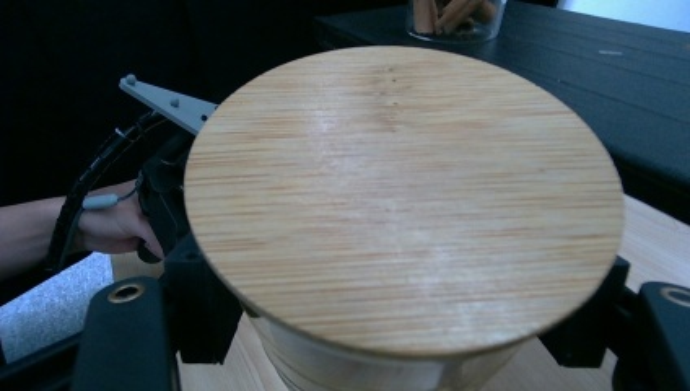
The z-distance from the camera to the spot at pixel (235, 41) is 1156 mm.
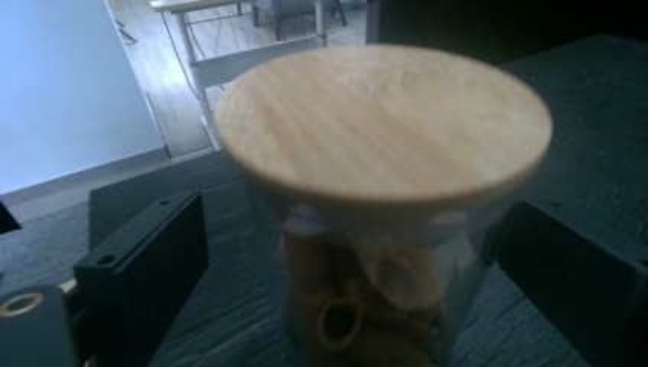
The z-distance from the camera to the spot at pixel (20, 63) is 1186 mm.
